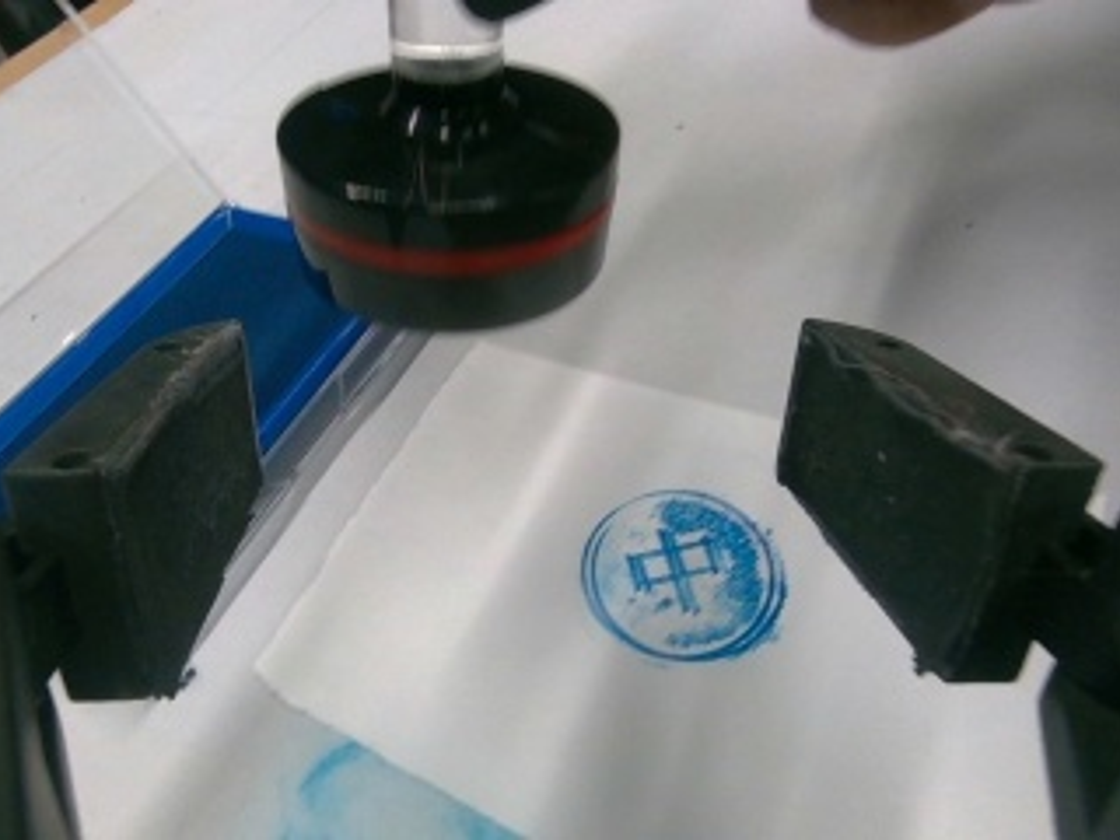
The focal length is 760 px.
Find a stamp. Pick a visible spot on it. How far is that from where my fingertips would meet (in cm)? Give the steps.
Where the fingertips would meet: at (517, 387), depth: about 10.8 cm
Stamp: at (680, 565), depth: about 16.1 cm
Forward = object depth - fingertip depth = 16.1 - 10.8 = 5.3 cm
Right of the fingertips: about 3.7 cm
Down from the fingertips: about 3.5 cm
Total distance = sqrt(forward^2 + right^2 + down^2) = sqrt(5.3^2 + 3.7^2 + 3.5^2) = 7.4 cm
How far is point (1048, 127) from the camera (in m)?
0.226
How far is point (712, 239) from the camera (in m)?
0.224
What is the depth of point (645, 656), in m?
0.150
